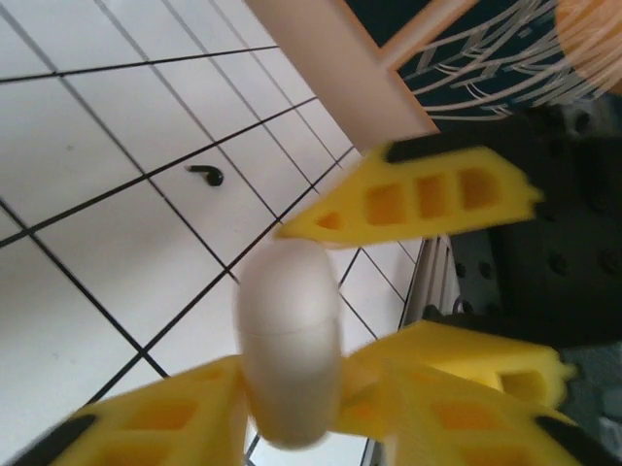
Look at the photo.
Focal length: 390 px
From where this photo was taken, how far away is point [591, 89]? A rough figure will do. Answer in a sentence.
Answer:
In this image, the depth of point [591, 89] is roughly 22 inches.
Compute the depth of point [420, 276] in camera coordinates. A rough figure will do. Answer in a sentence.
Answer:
Point [420, 276] is at a depth of 23 inches.
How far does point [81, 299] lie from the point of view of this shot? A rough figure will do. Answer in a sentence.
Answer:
The distance between the lens and point [81, 299] is 9 inches.
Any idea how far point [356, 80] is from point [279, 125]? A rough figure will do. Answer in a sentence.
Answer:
A straight line from point [356, 80] to point [279, 125] would be 9 inches long.
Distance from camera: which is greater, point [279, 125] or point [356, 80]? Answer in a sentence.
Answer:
Out of point [279, 125] and point [356, 80], the one further from the camera is point [356, 80].
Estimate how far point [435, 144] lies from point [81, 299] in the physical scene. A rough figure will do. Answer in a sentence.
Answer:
The actual distance between point [81, 299] and point [435, 144] is close to 9 inches.
